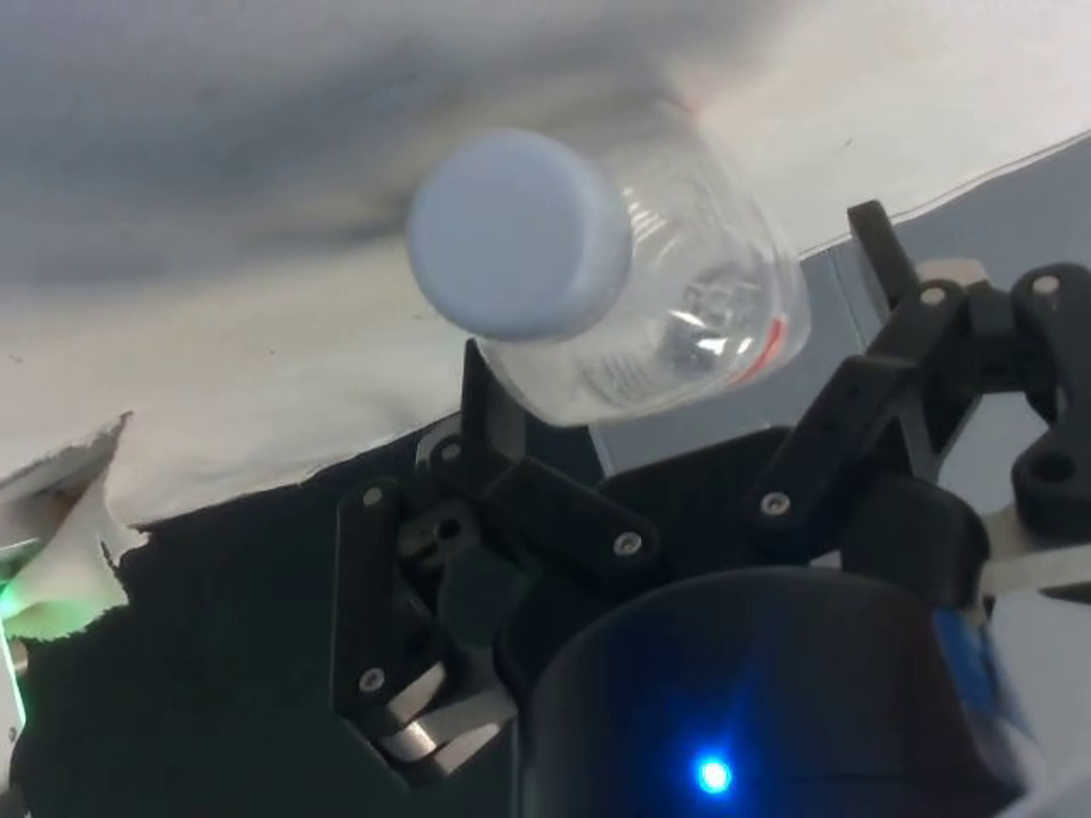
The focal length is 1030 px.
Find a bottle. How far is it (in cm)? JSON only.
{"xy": [623, 285], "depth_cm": 16.4}
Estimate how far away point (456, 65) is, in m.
0.172
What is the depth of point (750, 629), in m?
0.112
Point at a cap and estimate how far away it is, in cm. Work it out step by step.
Pixel: (520, 230)
Endpoints: (408, 235), (631, 235)
Size in the image = 631 − 408 = 223 px
Real size ≈ 3.4 cm
Depth = focal length × real size / size in the image = 1030 × 3.4 / 223 = 15.7 cm
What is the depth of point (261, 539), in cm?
90.9
